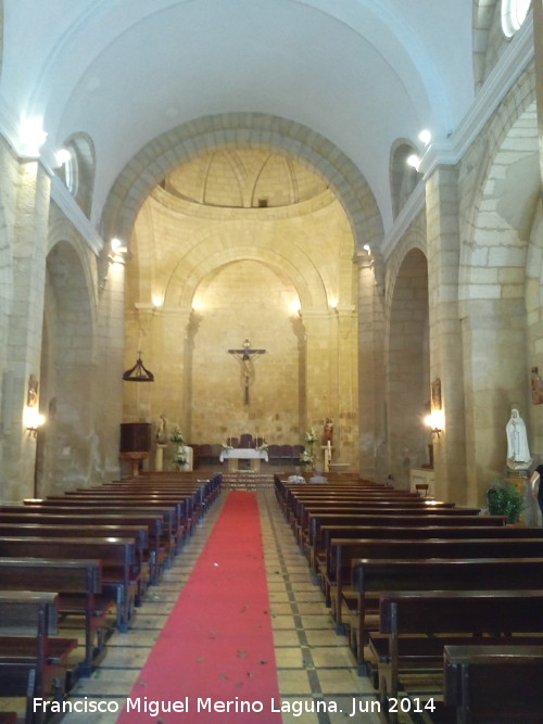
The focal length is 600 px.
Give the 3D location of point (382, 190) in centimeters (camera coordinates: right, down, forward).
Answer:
(282, -434, 1514)

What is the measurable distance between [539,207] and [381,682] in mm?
8351

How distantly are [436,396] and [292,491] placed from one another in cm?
314

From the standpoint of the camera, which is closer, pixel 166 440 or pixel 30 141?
pixel 30 141

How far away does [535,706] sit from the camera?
2146mm

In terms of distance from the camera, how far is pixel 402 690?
3.59 m

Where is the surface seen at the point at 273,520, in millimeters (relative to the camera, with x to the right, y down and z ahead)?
(30, 2968, 11203)

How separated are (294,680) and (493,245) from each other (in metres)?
8.19

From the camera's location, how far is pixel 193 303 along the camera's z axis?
24.8m

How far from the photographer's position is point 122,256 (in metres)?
15.9

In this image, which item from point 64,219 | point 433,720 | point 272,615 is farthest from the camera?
point 64,219

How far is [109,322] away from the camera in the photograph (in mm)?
15617

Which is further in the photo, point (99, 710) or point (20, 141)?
point (20, 141)

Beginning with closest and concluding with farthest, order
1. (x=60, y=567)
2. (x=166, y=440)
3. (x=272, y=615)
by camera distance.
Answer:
(x=60, y=567)
(x=272, y=615)
(x=166, y=440)

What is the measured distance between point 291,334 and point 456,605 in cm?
2213

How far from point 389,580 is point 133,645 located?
6.48ft

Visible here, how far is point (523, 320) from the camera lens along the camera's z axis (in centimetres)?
1003

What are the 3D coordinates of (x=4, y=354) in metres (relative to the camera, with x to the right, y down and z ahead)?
(-4.35, -0.12, 9.76)

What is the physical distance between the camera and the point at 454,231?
10.5 metres

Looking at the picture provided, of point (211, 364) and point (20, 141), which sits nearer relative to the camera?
point (20, 141)

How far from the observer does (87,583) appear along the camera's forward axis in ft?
12.2

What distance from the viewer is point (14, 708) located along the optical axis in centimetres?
339

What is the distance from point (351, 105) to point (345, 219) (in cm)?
830
